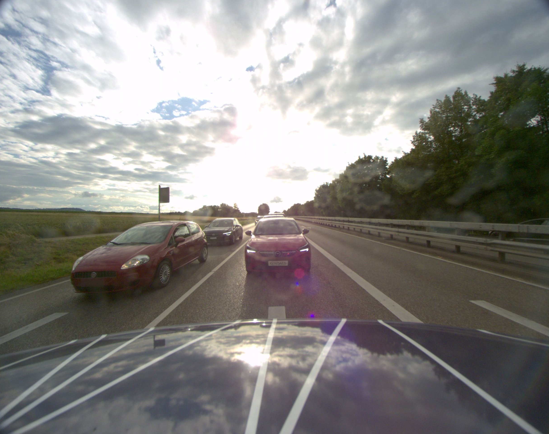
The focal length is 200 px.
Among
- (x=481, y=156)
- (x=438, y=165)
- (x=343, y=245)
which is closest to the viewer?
(x=343, y=245)

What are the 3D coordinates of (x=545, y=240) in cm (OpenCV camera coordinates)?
(590, 51, 444)

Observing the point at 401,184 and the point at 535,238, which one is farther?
the point at 401,184

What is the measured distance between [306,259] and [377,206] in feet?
121

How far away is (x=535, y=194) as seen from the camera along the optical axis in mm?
16143

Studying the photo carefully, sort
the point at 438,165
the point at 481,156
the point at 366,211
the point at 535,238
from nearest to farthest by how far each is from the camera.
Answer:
1. the point at 535,238
2. the point at 481,156
3. the point at 438,165
4. the point at 366,211

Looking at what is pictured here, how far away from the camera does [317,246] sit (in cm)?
1036

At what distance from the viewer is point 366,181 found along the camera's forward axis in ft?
124

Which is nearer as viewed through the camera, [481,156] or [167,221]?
[481,156]

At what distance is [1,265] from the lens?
728cm

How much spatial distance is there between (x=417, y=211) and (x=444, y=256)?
23570 millimetres

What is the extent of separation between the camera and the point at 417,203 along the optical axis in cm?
2684

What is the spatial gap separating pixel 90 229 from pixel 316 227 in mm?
20755

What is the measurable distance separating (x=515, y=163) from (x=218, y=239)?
741 inches

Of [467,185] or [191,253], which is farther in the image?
[467,185]

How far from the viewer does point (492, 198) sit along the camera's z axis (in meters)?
16.7

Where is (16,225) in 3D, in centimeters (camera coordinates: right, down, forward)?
(-1750, 56, 1393)

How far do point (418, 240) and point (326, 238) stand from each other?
6.13 meters

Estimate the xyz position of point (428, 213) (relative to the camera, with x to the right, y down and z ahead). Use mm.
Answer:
(19959, -384, 26385)

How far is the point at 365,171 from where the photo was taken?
125ft

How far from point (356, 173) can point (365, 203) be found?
695 cm

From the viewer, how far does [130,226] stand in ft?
66.2

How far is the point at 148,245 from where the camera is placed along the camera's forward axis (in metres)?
5.81
